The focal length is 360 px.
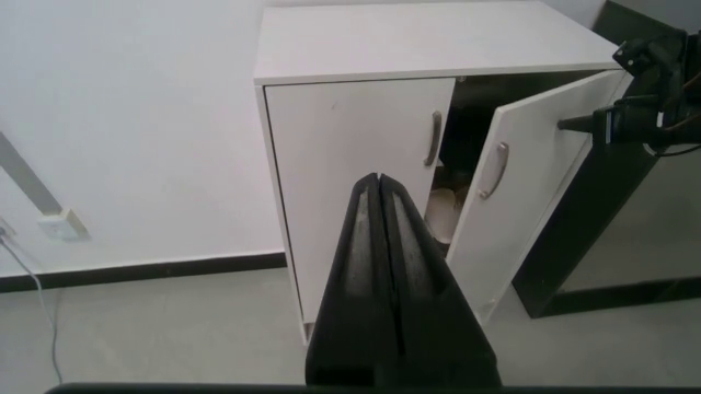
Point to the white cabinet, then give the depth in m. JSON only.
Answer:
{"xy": [416, 39], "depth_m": 0.579}

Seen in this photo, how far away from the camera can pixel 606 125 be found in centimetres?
45.5

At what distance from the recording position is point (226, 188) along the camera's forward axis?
1.024 metres

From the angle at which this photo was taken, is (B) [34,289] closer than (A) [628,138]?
No

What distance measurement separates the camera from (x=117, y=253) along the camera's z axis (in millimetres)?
1162

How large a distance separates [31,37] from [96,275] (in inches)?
31.64

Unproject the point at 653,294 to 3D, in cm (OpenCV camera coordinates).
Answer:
(103.1, 31.6, 118.7)

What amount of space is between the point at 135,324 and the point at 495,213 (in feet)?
3.786

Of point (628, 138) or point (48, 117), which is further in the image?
point (48, 117)

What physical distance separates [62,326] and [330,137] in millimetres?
1188

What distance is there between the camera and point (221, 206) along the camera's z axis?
1067 mm

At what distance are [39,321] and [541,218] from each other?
1528 millimetres

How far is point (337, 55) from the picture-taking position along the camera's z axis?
0.530m

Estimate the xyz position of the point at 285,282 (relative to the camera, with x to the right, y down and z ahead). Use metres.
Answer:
(-0.219, 0.288, 1.259)

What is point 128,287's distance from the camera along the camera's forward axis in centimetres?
124.4

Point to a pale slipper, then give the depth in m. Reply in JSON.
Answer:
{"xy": [443, 210], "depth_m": 0.959}

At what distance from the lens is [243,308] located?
47.43 inches

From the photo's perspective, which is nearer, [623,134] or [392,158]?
[623,134]

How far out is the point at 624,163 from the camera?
2.535ft
